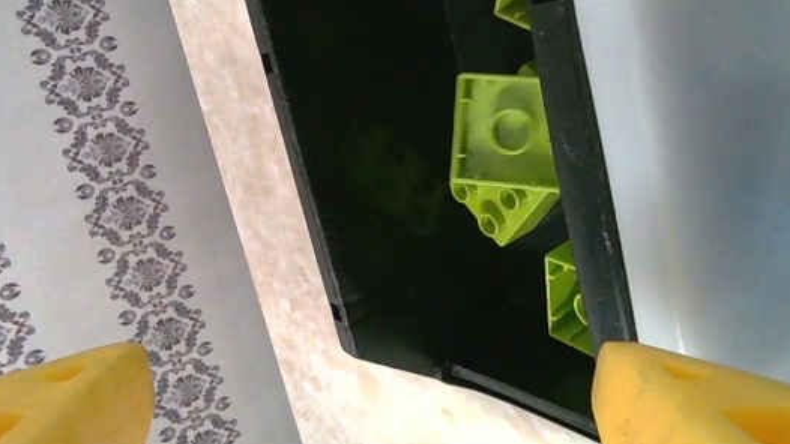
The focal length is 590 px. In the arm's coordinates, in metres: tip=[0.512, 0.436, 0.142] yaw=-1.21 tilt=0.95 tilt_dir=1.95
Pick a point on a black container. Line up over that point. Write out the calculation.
Black container: pixel (340, 81)
Where the gripper would land: (560, 264)
Error right in the picture ≈ -0.106 m
Error up in the picture ≈ 0.003 m
Picture right, in the arm's axes = (cos(yaw), sin(yaw)) = (cos(-1.21), sin(-1.21)) = (0.353, -0.936)
Picture up, in the arm's axes = (-sin(yaw), cos(yaw)) = (0.936, 0.353)
Move = error right × picture right + error up × picture up = -0.106 × (0.353, -0.936) + 0.003 × (0.936, 0.353) = (-0.035, 0.100) m
Goal = tip + move = (0.512, 0.436) + (-0.035, 0.100) = (0.477, 0.536) m
Length of the move = √((-0.035)² + 0.100²) = 0.106 m
Lined up already (within 0.02 m)? 0.106 ≥ 0.02, so no
